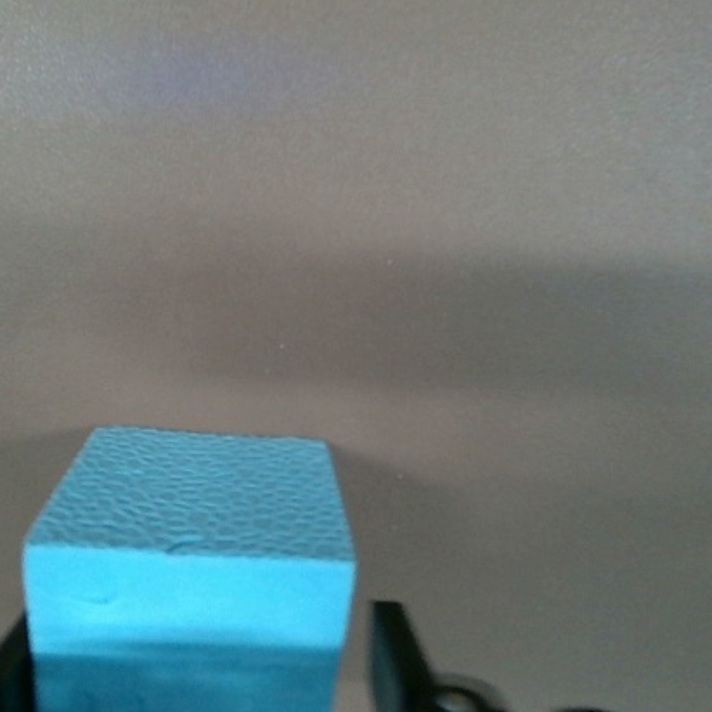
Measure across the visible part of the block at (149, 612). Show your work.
Real span ≈ 5.8 cm
Opposite edges: (26, 612), (349, 612)
Span in pixels = 349 - 26 = 323 px
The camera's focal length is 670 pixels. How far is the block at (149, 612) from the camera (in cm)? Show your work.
Depth = focal length · real span / span in pixels = 670 · 5.8 / 323 = 12.0 cm
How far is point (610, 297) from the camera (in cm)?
16.4
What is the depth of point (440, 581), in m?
0.19
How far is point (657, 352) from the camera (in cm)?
16.9
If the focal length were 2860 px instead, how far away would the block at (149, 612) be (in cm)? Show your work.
Depth = focal length · real span / span in pixels = 2860 · 5.8 / 323 = 51.4 cm
